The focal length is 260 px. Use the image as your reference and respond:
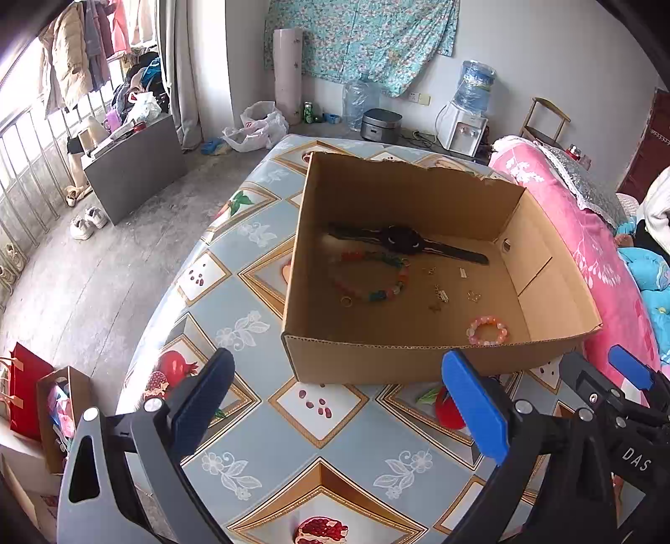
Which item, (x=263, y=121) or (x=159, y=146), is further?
(x=263, y=121)

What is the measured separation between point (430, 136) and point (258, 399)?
7.112ft

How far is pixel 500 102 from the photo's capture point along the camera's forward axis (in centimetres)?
132.5

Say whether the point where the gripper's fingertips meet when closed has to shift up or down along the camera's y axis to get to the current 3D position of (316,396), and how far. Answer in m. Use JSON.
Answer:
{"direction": "down", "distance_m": 0.073}

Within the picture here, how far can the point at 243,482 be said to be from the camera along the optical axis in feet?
0.551

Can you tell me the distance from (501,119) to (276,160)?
2034mm

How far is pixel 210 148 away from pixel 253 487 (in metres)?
1.766

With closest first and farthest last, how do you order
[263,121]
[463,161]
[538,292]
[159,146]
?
[538,292] < [463,161] < [159,146] < [263,121]

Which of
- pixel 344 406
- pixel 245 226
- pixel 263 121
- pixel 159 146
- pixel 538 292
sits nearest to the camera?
pixel 344 406

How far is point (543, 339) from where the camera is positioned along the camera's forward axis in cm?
24.1

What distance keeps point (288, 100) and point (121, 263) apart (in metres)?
1.519

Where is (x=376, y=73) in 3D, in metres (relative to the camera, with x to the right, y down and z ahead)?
(0.301, -1.537, 1.417)

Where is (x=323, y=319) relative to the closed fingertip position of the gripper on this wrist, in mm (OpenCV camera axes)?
(-13, 5, 144)

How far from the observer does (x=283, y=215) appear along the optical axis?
0.363 metres

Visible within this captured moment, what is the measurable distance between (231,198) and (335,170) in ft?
0.700

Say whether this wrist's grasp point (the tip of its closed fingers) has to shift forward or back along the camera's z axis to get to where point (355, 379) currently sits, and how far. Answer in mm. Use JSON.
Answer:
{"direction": "forward", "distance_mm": 80}

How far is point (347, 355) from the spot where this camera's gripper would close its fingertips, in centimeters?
3.7

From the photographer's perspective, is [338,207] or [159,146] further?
[159,146]

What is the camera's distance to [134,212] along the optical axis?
1.058 meters

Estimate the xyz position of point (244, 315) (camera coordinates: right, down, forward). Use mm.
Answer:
(-100, 36, 269)

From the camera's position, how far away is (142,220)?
102.3 centimetres

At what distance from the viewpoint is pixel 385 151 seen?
0.509 m

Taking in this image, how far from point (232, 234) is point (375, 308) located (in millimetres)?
217

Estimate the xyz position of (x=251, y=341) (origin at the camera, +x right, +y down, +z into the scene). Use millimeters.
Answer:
(-87, 61, 252)

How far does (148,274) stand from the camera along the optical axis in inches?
33.30

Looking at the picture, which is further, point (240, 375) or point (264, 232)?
point (264, 232)

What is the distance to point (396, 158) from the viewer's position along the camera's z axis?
0.492 m
